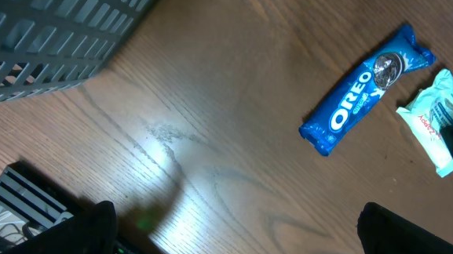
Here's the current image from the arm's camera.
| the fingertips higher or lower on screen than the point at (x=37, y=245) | higher |
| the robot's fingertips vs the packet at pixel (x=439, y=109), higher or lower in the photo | lower |
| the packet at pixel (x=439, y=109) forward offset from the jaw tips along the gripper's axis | 26.0 centimeters |
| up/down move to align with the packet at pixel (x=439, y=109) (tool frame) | down 6.2 centimeters |
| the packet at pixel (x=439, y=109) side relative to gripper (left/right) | right |
